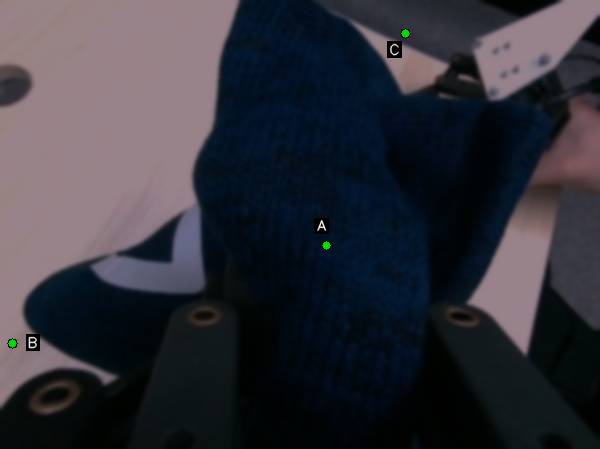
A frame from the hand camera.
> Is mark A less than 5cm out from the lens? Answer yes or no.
no
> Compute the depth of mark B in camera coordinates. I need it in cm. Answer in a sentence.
The depth is 28.3cm.
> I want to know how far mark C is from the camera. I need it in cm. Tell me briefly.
Estimated at 132.1cm.
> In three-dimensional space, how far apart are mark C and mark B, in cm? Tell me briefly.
Straight line: 135.9cm.
